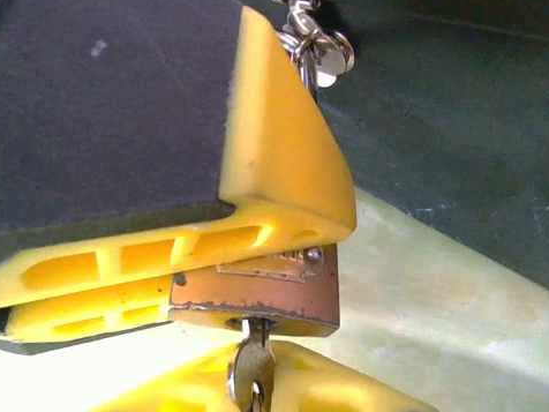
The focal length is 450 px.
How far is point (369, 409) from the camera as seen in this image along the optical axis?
67 millimetres

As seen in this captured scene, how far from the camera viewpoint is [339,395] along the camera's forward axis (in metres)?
0.073

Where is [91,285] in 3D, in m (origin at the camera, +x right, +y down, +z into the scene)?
(-0.025, 0.011, 0.062)

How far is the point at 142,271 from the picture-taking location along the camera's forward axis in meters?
0.063

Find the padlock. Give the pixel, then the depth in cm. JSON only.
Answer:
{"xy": [258, 299], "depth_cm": 7.4}

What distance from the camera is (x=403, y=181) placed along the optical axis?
0.448 ft

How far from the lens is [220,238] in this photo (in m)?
0.064

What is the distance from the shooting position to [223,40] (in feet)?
0.206

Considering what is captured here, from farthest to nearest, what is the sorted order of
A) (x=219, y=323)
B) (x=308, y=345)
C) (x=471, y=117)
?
(x=308, y=345)
(x=471, y=117)
(x=219, y=323)

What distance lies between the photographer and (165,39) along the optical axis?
0.059 metres

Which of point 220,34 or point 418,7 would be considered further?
point 418,7

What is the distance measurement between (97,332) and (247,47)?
0.197ft

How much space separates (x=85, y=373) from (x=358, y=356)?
0.296 ft

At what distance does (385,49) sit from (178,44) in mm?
59

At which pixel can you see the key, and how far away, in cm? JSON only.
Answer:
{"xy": [250, 366], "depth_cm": 7.7}

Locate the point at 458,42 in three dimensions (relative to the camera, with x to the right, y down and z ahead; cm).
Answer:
(3.6, -3.2, 8.8)

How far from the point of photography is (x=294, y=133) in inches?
2.62

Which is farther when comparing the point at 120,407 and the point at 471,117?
the point at 471,117
